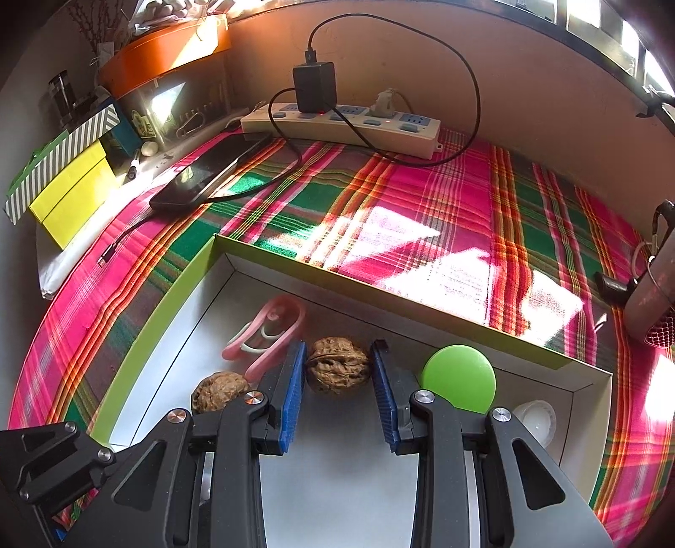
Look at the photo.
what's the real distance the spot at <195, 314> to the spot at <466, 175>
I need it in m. The distance is about 0.266 m.
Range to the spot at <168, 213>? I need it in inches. 8.5 in or so.
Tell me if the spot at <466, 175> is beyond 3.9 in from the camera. Yes
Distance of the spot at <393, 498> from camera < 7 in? Yes
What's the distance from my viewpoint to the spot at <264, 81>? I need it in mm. It's about 351 mm away.
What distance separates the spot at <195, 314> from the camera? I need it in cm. 14.0 cm from the camera.
